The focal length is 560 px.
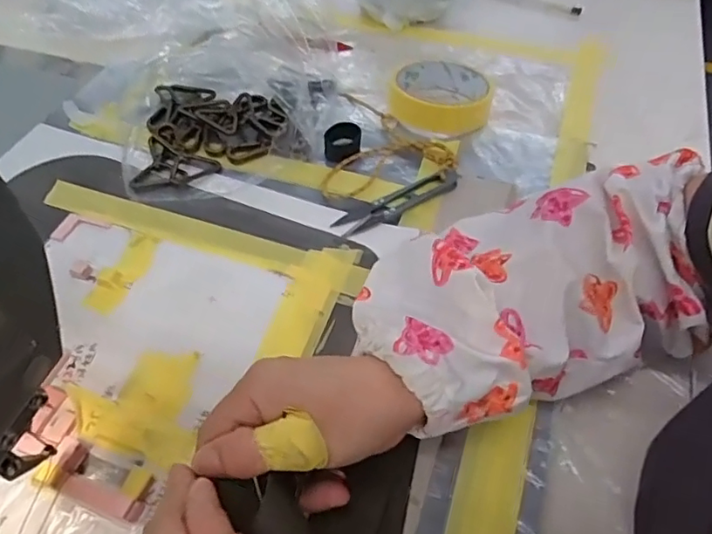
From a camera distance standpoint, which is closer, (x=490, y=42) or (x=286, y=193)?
(x=286, y=193)

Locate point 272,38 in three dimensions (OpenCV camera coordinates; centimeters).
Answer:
(-7.7, -21.1, 51.4)

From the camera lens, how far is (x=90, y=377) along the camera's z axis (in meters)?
0.330

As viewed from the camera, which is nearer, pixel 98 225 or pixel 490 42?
pixel 98 225

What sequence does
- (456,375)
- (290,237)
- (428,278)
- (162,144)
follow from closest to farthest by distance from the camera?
(456,375) < (428,278) < (290,237) < (162,144)

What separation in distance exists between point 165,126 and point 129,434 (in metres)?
0.258

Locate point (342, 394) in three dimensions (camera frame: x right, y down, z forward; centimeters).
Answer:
(-0.6, 5.7, 24.9)

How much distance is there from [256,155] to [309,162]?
4.4 cm

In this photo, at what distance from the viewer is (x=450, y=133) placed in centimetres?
46.6

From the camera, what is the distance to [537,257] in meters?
0.287

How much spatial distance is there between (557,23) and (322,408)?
1.796 feet

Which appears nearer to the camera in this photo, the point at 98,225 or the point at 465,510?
the point at 465,510

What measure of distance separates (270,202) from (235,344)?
0.397 ft

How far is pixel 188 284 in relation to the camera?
0.371m

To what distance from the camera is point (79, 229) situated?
15.81 inches

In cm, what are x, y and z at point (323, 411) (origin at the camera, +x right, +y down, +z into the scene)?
(-1.4, 6.3, 24.3)

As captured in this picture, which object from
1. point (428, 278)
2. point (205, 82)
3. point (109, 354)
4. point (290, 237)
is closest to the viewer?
point (428, 278)

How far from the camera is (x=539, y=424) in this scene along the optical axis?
0.308 meters

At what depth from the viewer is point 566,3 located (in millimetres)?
618

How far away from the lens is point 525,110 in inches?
19.54

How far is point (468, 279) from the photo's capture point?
0.267 metres

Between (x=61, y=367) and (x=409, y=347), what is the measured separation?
21.7 cm

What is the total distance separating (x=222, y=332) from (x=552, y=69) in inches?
15.92
